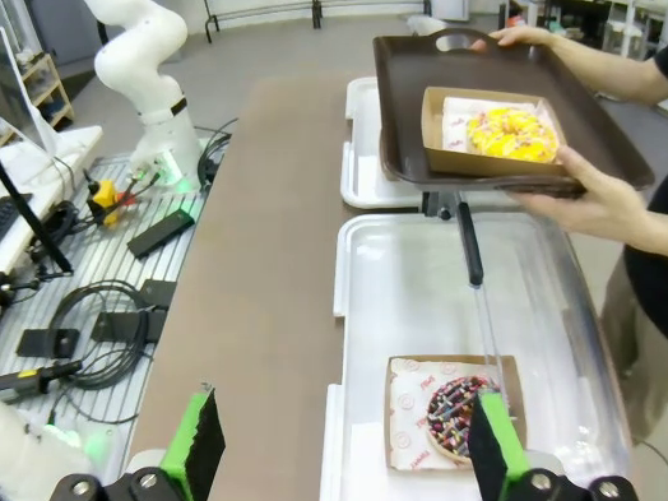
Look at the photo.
Question: farther from camera: the surface at <199, 241> than the surface at <235, 29>? Format: JSON
Answer: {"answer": false}

Question: Check which of the surface at <133, 306> and the surface at <356, 28> is farther from the camera. Format: JSON
Answer: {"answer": "surface at <356, 28>"}

Question: Is the surface at <179, 128> further back in the scene than the surface at <55, 29>? Format: JSON
Answer: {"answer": false}

Question: does the surface at <260, 0> exceed 6 feet in distance from the camera
Format: JSON
Answer: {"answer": true}

Question: How far is the surface at <55, 29> from the surface at <179, 128>? Give it in feet. Format: JSON
Answer: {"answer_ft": 13.8}

